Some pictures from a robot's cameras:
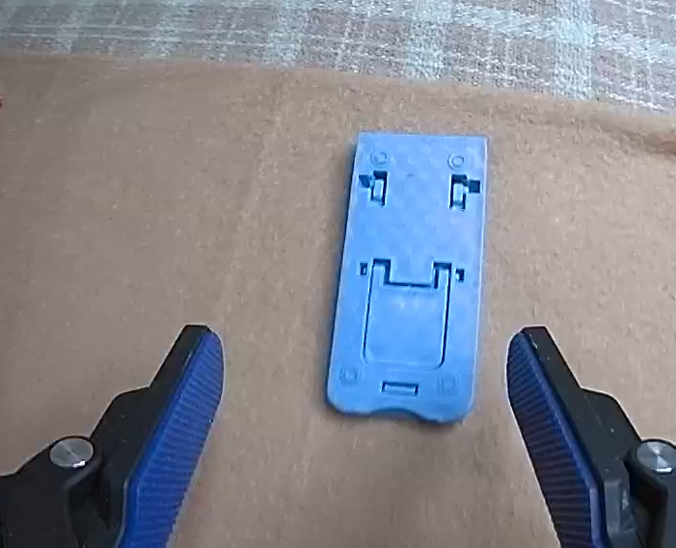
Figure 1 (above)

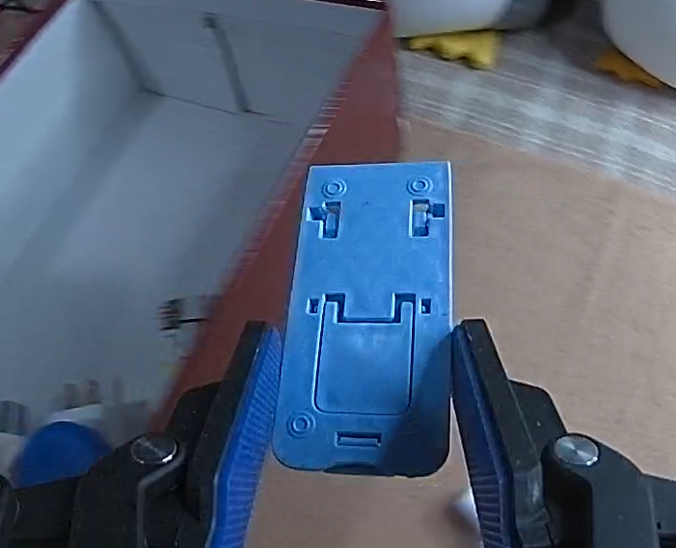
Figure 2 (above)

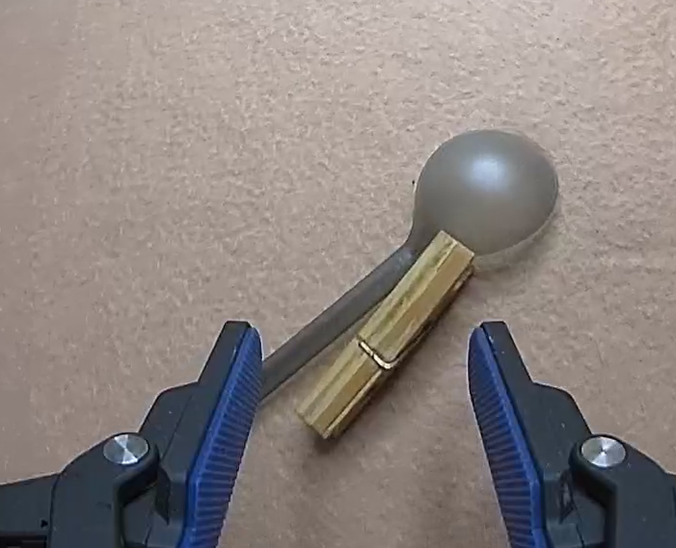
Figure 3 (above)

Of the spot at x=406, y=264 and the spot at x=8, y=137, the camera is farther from the spot at x=8, y=137.
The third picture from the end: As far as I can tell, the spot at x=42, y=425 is 163 mm from the camera.
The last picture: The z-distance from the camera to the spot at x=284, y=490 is 159 mm.
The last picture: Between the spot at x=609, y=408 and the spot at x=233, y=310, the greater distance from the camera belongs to the spot at x=233, y=310.
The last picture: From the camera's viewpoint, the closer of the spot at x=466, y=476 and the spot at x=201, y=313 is the spot at x=466, y=476.
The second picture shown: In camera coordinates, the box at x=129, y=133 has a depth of 352 mm.
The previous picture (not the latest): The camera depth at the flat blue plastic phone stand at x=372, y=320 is 124 mm.
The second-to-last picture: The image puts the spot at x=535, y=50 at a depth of 345 mm.
